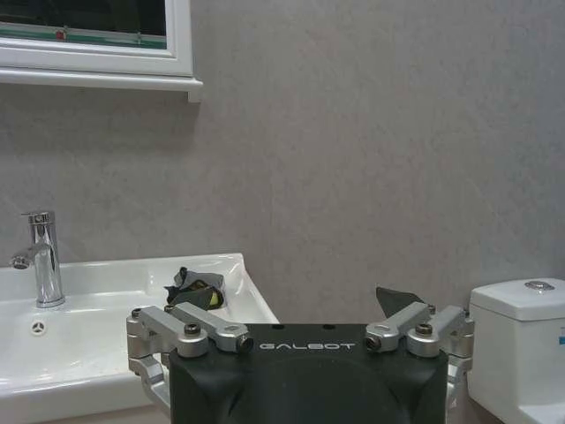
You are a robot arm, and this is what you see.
dist point (407, 276) to point (562, 219) (cm)? Answer in a sentence.
Answer:
The straight-line distance between point (407, 276) and point (562, 219) is 57.7 cm.
Does point (407, 276) fall at a range of less than 150 cm from the camera? (yes/no)
Answer:
Yes
68 cm: is point (348, 209) farther than that from the camera? (yes/no)
Answer:
Yes
What is the depth value of point (503, 336) (cm)? Answer in a sentence.
Answer:
The distance between the lens and point (503, 336) is 90.0 cm.
Point (459, 78) — depth (cm)? Answer in a sentence.
Answer:
From where the picture was taken, point (459, 78) is about 97.9 cm away.
Tell me the distance from the camera to point (562, 219). (in cm) Answer in a sentence.
Answer:
The z-distance from the camera to point (562, 219) is 109.2 cm.
how far away is point (503, 336) from point (338, 64)
(in cm) Answer in a sentence.
Answer:
The straight-line distance between point (338, 64) and point (503, 336) is 83.2 cm.
how far between point (551, 270) and point (348, 209)
(in cm) Answer in a sentence.
Answer:
In the real scene, point (551, 270) and point (348, 209) are separated by 72.8 cm, point to point.
